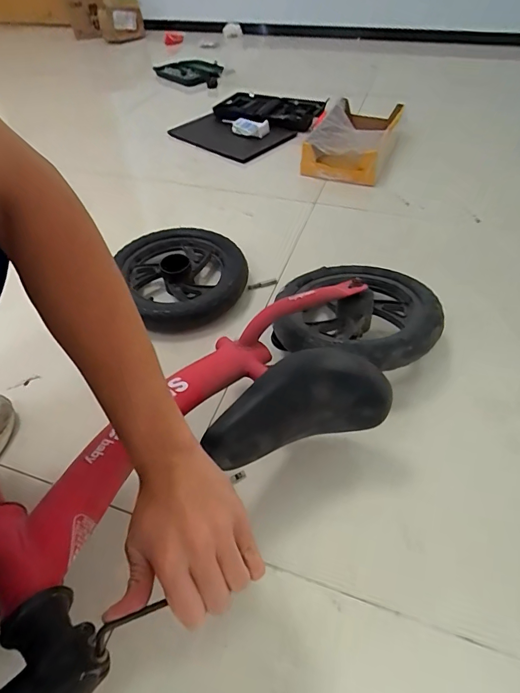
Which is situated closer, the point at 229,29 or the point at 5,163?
the point at 5,163

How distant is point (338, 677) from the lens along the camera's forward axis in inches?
15.40

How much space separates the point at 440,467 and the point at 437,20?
5.916ft

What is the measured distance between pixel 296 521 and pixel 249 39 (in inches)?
82.25

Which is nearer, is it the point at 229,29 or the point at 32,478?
the point at 32,478

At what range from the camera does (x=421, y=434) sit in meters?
0.570

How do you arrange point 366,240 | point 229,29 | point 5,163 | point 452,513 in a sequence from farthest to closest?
point 229,29, point 366,240, point 452,513, point 5,163

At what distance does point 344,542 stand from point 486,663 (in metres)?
0.169

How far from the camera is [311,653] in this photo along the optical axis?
40.5 cm

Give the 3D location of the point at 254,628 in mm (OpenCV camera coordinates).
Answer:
(-6, 301, 420)

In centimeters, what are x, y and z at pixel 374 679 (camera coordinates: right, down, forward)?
(11.3, 32.8, 38.8)

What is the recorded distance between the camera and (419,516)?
494 millimetres

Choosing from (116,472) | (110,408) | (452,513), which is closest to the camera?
(110,408)

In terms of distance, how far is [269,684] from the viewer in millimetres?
390

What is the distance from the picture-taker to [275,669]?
1.305 feet

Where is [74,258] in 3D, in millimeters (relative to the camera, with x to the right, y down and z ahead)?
(-140, -66, 296)

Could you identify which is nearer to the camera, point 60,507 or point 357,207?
point 60,507

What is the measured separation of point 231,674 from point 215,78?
1.819 metres

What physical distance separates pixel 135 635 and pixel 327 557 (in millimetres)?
222

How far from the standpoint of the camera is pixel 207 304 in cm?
69.9

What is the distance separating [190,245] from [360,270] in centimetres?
34.7

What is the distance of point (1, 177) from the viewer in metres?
0.263

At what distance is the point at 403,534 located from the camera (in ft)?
1.572
